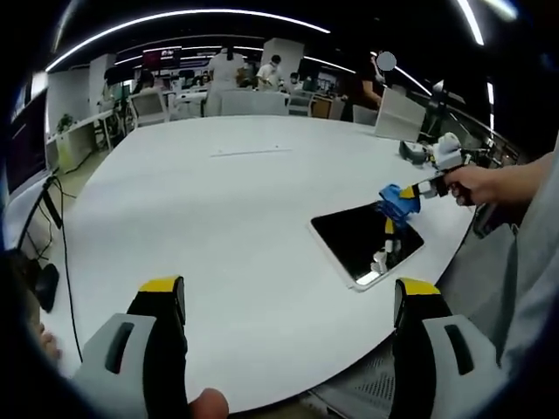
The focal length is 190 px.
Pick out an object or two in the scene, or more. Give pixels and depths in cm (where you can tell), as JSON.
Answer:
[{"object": "upright white panel", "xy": [400, 115], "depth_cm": 105.5}, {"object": "blue cloth", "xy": [398, 202], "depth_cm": 38.7}, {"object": "flat rectangular mirror", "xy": [365, 243]}, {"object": "big white table", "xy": [218, 201], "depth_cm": 37.6}]

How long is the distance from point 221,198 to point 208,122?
792 millimetres

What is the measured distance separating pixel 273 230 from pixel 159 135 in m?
0.86

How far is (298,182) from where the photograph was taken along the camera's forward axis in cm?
47.0

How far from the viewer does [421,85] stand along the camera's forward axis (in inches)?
142.90

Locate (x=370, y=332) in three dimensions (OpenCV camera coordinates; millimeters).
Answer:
(114, 167, 191)

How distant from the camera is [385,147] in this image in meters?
0.94

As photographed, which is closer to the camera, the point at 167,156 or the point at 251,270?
the point at 251,270

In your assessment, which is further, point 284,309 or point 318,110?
point 318,110

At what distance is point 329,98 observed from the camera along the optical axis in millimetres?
3625

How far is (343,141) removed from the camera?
33.44 inches

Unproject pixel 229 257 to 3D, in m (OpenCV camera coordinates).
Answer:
(-0.089, 0.075, 0.271)

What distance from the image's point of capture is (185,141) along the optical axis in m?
0.66

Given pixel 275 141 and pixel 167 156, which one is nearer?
pixel 167 156

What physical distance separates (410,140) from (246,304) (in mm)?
1726

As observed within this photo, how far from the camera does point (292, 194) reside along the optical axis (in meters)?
0.42

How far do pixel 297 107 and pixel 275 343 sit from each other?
3369 mm

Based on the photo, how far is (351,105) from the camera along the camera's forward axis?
4.916ft
